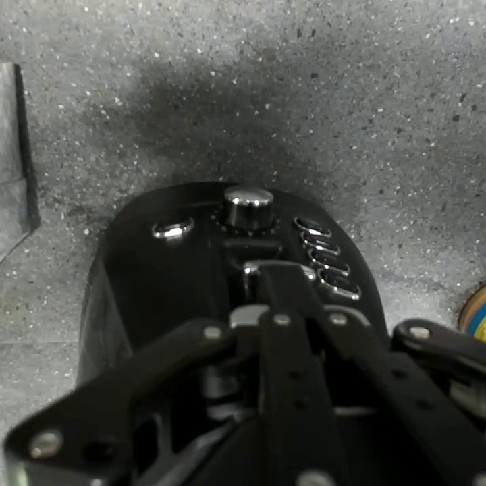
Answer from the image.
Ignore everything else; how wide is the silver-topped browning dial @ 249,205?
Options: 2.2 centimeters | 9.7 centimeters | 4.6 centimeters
2.2 centimeters
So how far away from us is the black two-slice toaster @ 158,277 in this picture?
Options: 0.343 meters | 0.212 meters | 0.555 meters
0.212 meters
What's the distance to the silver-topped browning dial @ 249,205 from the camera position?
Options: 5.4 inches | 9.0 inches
9.0 inches
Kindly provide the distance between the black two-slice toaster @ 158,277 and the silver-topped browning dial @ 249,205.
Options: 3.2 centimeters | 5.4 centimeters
5.4 centimeters
